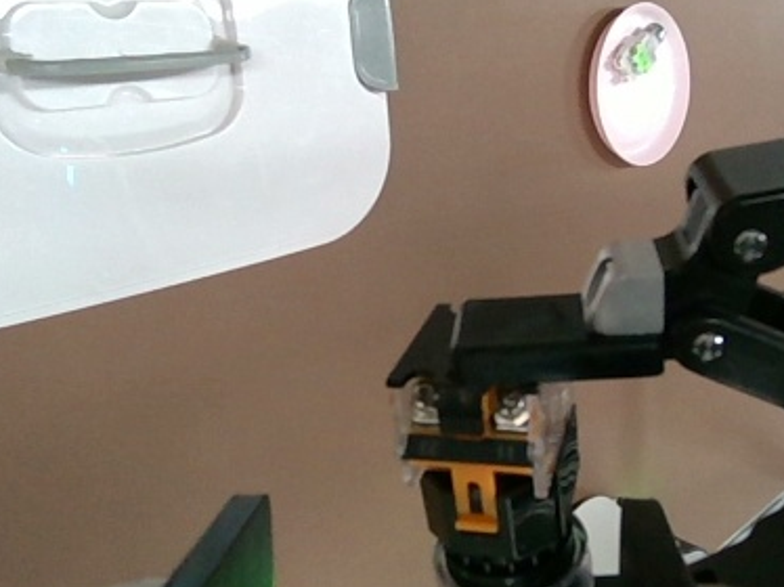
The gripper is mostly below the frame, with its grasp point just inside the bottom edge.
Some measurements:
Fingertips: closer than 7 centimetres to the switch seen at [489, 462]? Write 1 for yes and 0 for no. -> 1
